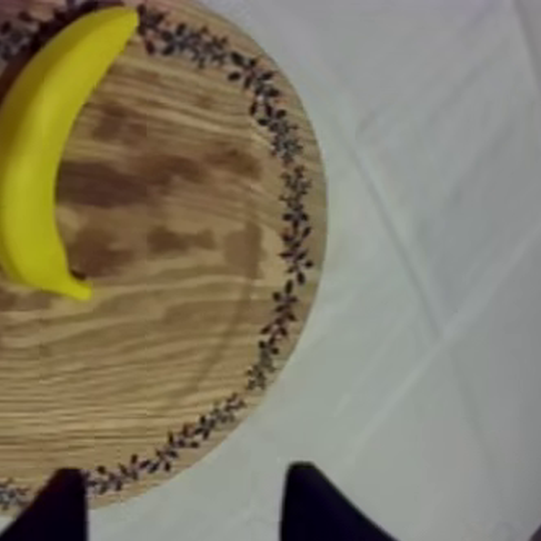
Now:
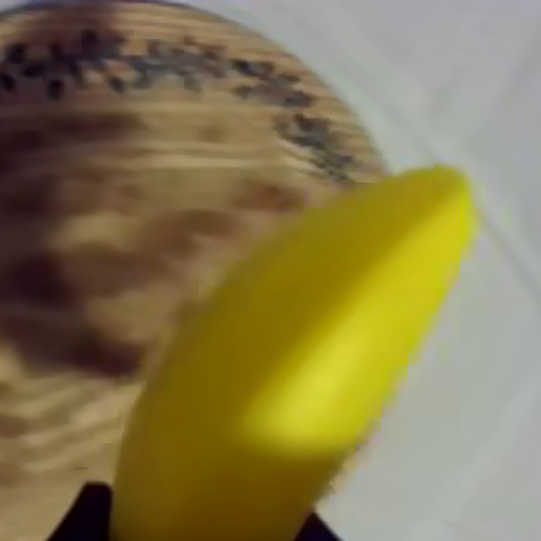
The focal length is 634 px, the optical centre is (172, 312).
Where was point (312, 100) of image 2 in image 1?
[277, 94]
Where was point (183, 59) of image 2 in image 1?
[197, 41]
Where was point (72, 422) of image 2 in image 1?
[51, 308]
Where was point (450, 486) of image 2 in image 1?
[330, 450]
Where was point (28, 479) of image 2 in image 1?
[3, 352]
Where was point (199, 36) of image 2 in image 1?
[211, 28]
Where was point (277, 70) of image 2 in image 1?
[258, 66]
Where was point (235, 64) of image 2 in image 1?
[231, 54]
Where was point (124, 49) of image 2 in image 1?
[160, 24]
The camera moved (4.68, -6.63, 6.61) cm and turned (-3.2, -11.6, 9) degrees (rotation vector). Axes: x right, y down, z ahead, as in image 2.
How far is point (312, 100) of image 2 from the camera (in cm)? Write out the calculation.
Same point in image 1: (277, 94)
Lens distortion: too large to triangulate
Depth by eye ~ 25.4 cm
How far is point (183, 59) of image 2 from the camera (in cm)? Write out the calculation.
Same point in image 1: (197, 41)
Lens distortion: too large to triangulate
Depth by eye ~ 23.0 cm
